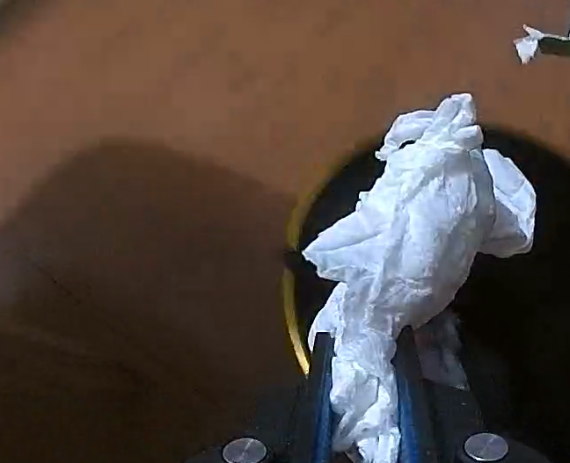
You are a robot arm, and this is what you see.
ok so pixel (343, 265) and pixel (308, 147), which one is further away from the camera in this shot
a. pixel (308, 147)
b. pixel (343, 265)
a.
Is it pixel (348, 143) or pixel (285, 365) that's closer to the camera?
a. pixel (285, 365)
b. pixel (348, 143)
a.
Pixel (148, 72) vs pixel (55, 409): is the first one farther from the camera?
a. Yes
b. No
a.
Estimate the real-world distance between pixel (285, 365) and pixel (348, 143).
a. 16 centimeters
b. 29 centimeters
b.
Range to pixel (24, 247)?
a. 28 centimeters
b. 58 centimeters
b.
